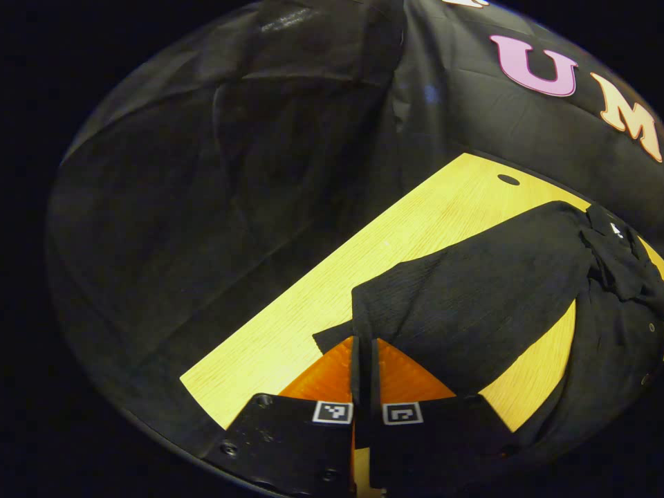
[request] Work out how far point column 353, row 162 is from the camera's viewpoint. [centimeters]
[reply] About 56.7 centimeters.
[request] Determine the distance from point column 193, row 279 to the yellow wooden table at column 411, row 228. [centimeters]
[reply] About 31.5 centimeters.
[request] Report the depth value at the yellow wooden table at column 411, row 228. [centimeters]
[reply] About 23.1 centimeters.
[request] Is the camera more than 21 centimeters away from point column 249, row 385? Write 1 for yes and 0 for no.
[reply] 0
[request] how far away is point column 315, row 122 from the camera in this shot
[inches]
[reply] About 14.7 inches.
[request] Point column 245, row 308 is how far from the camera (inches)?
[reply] About 14.8 inches.
